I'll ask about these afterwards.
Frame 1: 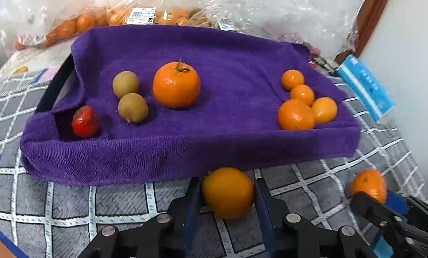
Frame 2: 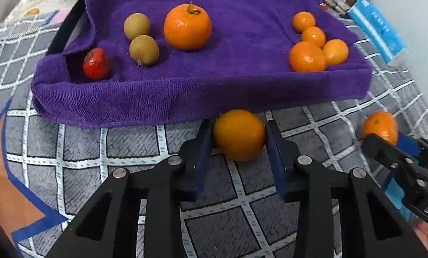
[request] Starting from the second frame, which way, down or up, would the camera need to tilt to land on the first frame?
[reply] Up
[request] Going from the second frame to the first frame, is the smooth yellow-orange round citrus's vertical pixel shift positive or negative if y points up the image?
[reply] Negative
